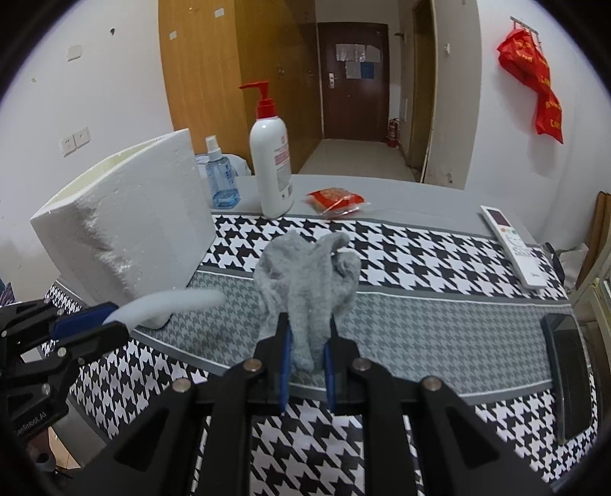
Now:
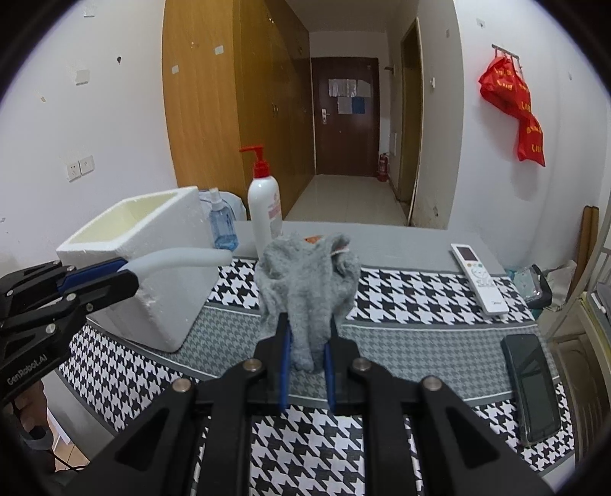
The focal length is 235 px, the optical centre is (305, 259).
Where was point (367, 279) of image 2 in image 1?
[392, 237]
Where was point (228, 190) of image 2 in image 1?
[233, 153]
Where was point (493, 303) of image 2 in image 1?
[531, 275]
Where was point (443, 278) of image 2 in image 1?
[476, 242]
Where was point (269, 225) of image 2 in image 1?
[275, 173]
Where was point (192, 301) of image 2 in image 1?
[182, 265]
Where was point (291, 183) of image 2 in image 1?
[299, 146]
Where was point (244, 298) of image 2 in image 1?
[245, 259]
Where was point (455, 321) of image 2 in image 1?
[493, 292]
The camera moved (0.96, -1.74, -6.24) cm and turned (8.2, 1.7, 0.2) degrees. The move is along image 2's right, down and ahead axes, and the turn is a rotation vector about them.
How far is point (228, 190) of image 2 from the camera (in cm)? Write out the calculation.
Match in image 1: (233, 153)
Lens distortion: too large to triangulate
Estimated depth ≈ 147.5 cm
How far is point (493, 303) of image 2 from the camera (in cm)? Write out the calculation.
Match in image 1: (531, 275)
Lens distortion: too large to triangulate
Estimated depth ≈ 26.3 cm
